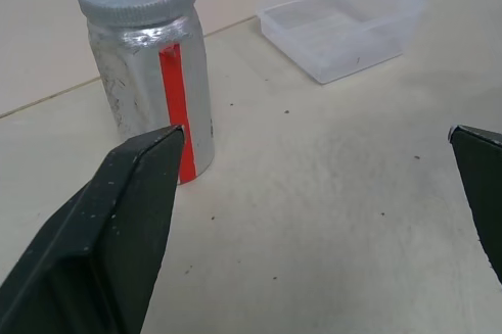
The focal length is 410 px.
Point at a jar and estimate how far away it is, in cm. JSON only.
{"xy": [151, 63], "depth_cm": 17.7}
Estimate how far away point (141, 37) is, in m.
0.17
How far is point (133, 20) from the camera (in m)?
0.17
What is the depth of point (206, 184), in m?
0.23
